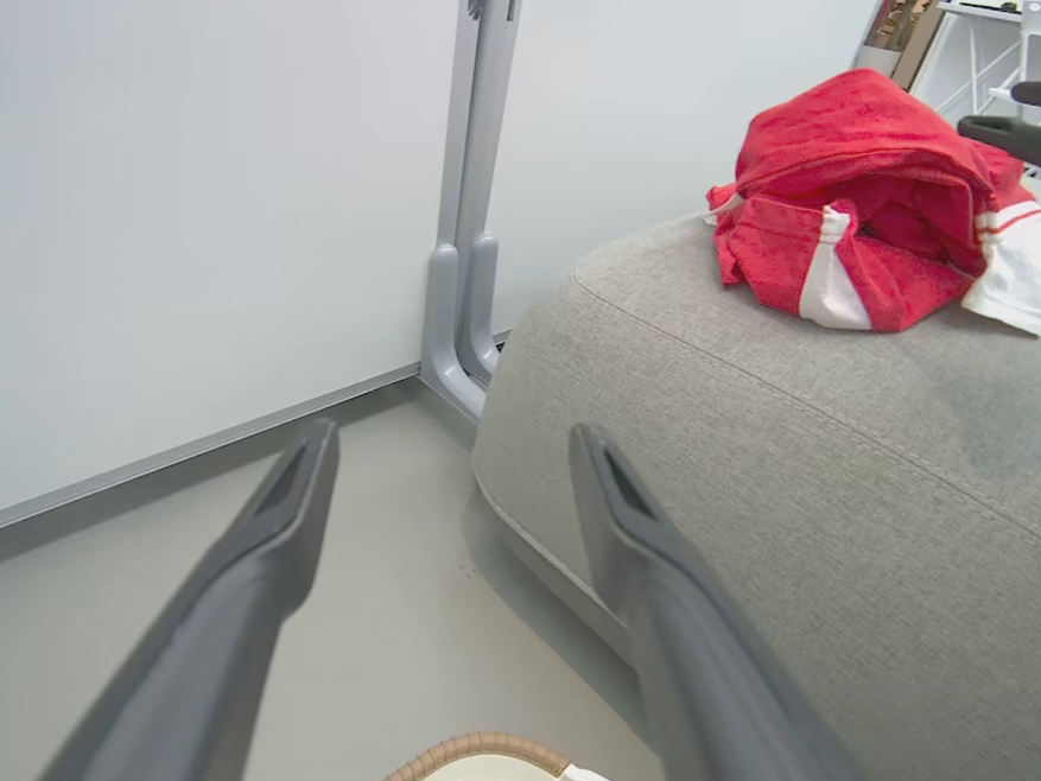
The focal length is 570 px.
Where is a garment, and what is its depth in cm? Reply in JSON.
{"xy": [882, 221], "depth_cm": 35.5}
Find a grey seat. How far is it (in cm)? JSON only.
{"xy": [925, 482], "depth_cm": 29.6}
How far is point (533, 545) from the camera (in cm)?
51.4
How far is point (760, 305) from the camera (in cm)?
37.9
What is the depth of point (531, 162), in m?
0.706
